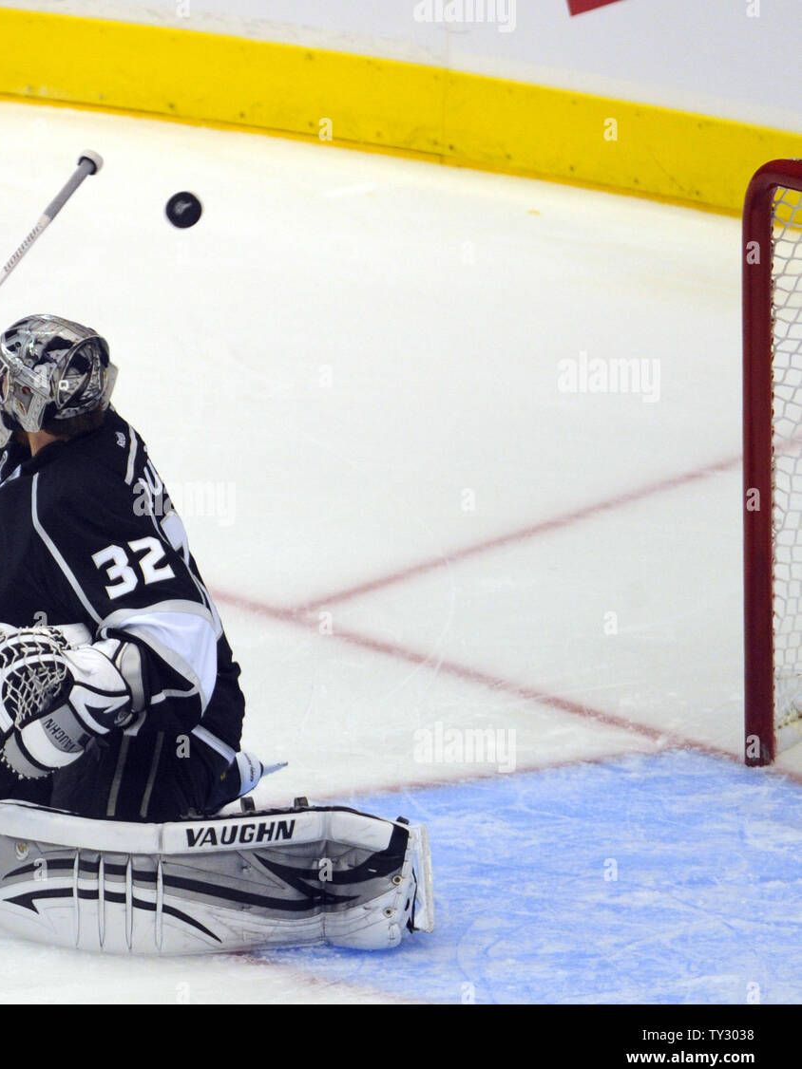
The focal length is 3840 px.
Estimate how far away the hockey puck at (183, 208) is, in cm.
570.7
